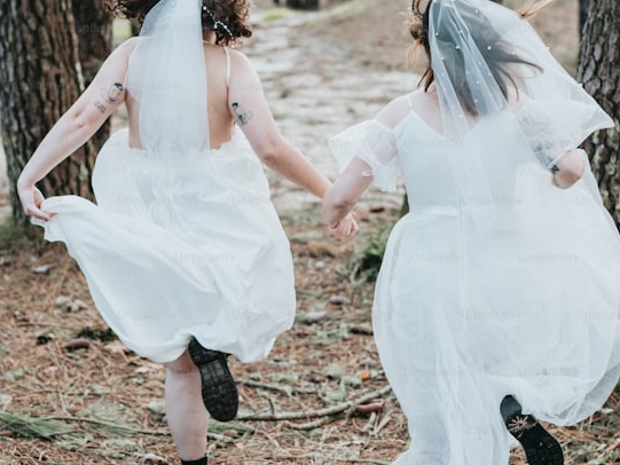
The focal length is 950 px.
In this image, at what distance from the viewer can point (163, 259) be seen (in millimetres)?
3680

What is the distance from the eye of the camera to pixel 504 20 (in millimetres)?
3447

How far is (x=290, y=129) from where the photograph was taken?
10800mm

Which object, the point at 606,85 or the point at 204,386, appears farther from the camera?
the point at 606,85

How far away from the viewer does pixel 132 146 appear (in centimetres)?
403

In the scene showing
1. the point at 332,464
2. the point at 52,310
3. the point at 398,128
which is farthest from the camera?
the point at 52,310

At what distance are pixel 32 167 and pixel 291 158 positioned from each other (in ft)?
3.49

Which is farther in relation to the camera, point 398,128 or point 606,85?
point 606,85

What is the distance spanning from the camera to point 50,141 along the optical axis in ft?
12.8

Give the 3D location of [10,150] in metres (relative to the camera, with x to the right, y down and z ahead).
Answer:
(-2.08, -0.57, 6.61)

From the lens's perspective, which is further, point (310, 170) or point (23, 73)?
point (23, 73)

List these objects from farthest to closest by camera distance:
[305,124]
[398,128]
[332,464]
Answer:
[305,124] > [332,464] > [398,128]

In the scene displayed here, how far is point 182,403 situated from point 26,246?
3346mm

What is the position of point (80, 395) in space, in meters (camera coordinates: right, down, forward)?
(-1.22, 0.87, 5.07)

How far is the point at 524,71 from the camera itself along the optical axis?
3484 mm

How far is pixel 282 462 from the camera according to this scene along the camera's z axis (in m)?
4.45

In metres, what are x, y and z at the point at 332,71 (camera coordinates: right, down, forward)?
(0.34, -2.37, 13.97)

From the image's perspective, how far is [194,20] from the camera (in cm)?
382

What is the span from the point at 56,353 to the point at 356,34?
38.8 ft

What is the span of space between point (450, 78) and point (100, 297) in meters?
1.60

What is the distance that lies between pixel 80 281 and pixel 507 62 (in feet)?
12.9

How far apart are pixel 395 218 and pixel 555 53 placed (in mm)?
6114

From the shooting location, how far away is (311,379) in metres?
5.39
